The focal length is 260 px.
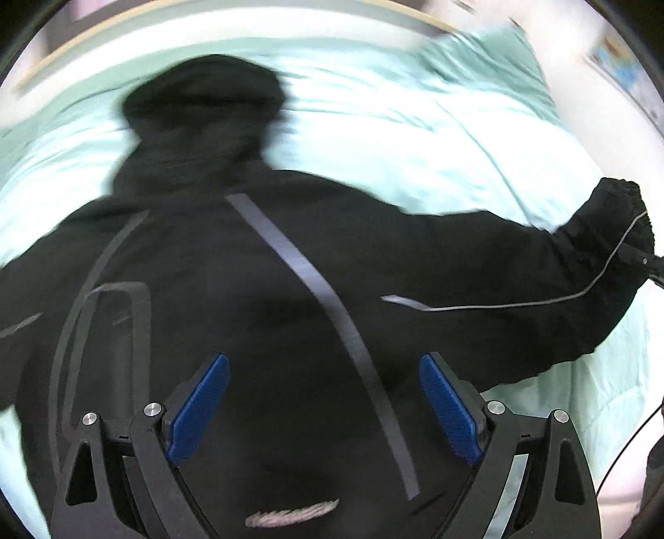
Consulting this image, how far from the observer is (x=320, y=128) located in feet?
1.214

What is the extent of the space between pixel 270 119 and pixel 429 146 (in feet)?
0.905

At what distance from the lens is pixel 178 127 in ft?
0.928

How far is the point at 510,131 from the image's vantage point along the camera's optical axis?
1.188 ft

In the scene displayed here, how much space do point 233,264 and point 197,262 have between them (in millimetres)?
42

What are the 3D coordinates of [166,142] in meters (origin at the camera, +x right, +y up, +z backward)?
(-0.225, 0.196, -0.272)

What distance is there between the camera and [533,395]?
243mm

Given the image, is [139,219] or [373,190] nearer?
[139,219]

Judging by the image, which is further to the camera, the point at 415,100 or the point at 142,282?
the point at 415,100

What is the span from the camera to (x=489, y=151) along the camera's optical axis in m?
0.369

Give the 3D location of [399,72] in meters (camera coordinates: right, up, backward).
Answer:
(0.183, 0.528, -0.471)

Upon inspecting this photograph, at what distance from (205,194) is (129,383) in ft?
0.745

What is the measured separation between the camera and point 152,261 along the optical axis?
0.768 ft

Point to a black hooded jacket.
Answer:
(291,315)

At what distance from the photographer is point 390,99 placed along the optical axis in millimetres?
435

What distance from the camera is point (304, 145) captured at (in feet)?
1.153

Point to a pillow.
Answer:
[490, 62]

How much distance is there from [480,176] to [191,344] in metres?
0.480

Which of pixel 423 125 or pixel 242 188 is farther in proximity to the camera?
pixel 423 125
